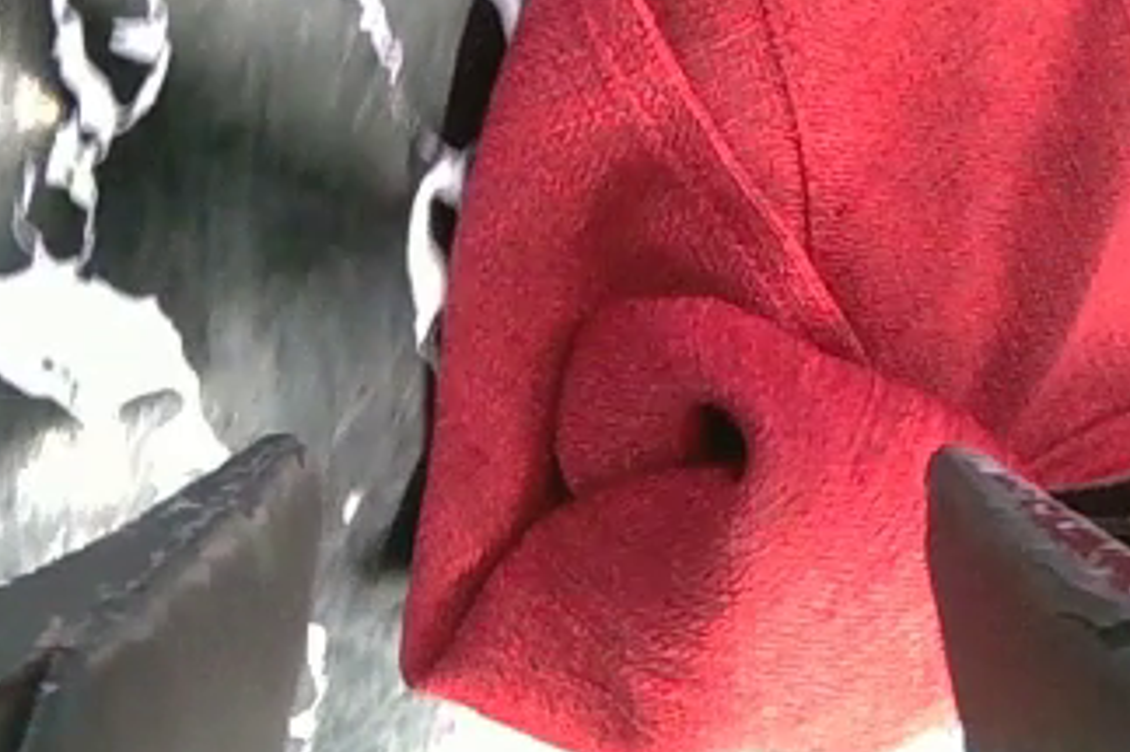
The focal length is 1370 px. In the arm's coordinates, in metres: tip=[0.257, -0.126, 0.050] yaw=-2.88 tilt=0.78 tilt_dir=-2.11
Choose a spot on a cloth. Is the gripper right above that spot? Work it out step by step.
Cloth: at (960, 85)
Going straight down, the gripper lands at: (477, 371)
Gap right in the image ≈ 0.087 m
Gap up in the image ≈ 0.028 m
Image right, in the arm's axes = (cos(yaw), sin(yaw)) = (cos(-2.88), sin(-2.88)) = (-0.966, -0.259)
Image up, in the arm's axes = (-sin(yaw), cos(yaw)) = (0.259, -0.966)
Move = gap right * image right + gap up * image up = 0.087 * (-0.966, -0.259) + 0.028 * (0.259, -0.966) = (-0.077, -0.050) m
New position = tip + move = (0.257, -0.126) + (-0.077, -0.050) = (0.180, -0.176) m
Length of the move = sqrt((-0.077)^2 + (-0.050)^2) = 0.092 m
Lined up (within 0.02 m)? 0.092 >= 0.02, so no
